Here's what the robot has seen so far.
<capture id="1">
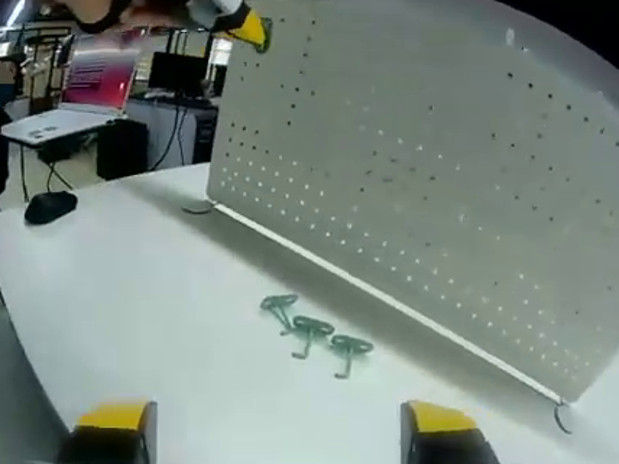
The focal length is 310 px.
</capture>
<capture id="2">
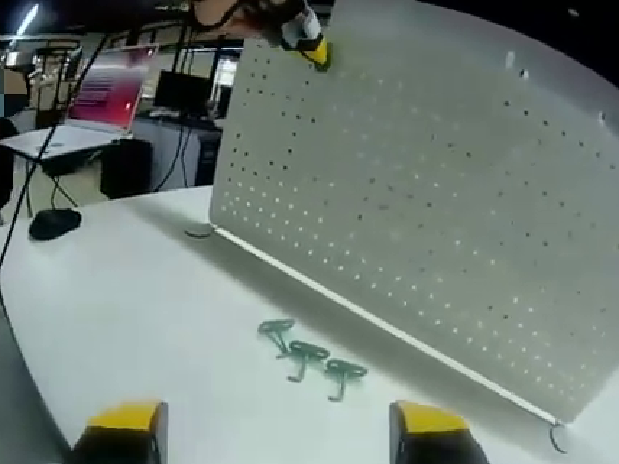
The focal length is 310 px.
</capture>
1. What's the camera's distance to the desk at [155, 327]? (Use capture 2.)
28.4 centimetres
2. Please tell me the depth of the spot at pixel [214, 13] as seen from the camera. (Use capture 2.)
20.1 centimetres
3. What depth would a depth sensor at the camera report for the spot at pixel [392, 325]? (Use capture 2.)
40.2 centimetres
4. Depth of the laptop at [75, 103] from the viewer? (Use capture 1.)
61.2 centimetres
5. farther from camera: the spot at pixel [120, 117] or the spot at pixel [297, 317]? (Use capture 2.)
The spot at pixel [120, 117]
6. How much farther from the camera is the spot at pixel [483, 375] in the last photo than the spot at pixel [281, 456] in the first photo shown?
15.8 centimetres
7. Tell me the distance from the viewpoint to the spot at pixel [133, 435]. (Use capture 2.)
6.6 centimetres
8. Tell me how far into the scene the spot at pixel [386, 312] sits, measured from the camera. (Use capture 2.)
40.3 centimetres
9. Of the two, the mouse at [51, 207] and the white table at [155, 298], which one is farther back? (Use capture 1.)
The mouse
